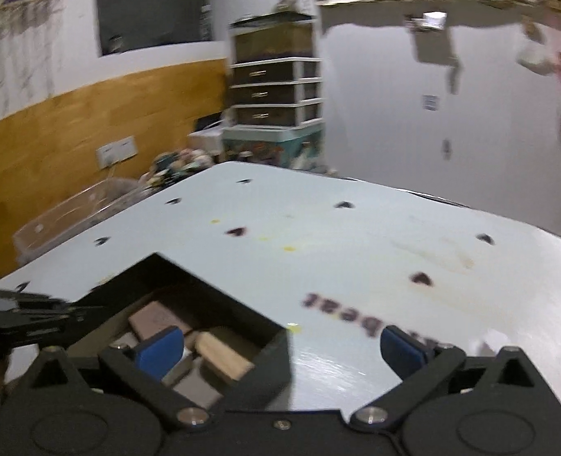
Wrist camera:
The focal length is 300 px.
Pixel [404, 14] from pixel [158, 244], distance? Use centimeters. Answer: 110.6
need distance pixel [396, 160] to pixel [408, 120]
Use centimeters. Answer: 17.3
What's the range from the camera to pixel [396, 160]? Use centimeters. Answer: 114.7
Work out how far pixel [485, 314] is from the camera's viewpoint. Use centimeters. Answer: 27.9
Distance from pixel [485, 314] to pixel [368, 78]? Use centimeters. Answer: 105.6
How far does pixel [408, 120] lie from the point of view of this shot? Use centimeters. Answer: 105.2
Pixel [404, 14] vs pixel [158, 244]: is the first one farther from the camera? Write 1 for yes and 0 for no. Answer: 1
